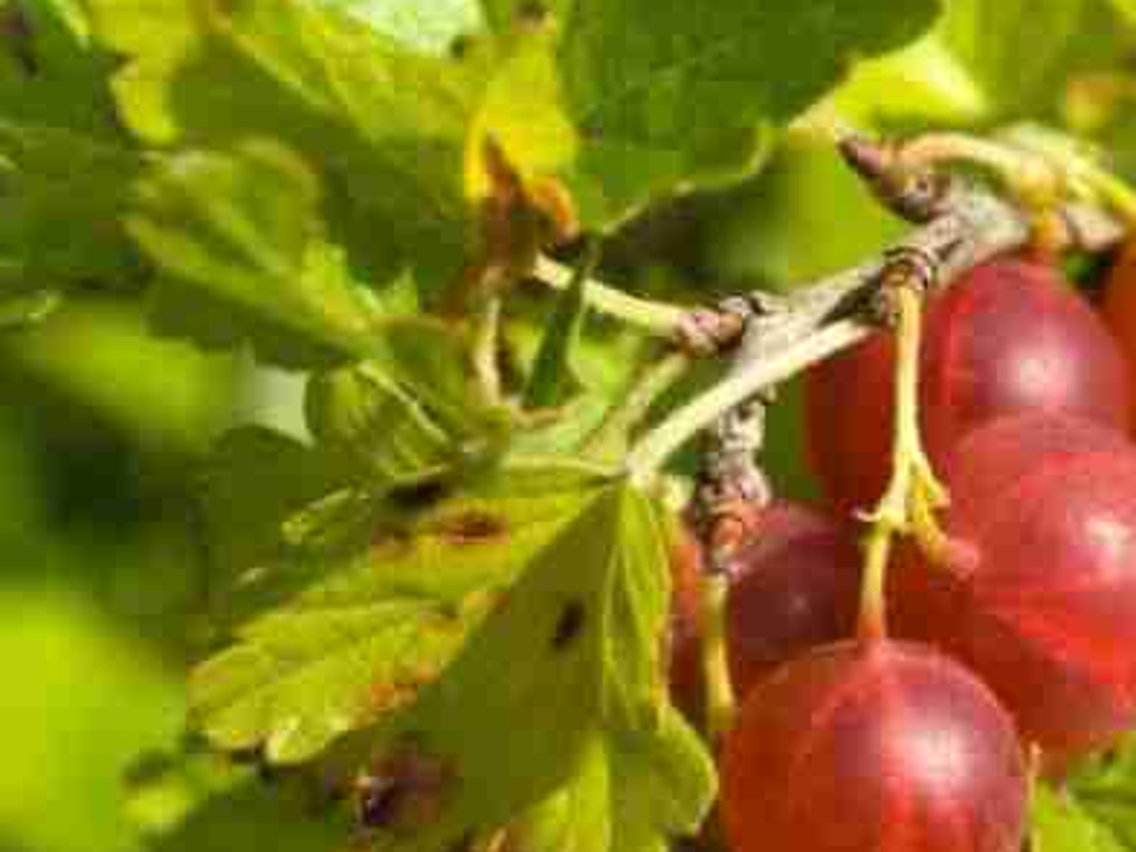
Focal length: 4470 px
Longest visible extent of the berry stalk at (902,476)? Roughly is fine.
17 millimeters
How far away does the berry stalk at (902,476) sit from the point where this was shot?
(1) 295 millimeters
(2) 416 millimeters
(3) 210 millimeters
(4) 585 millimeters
(3) 210 millimeters
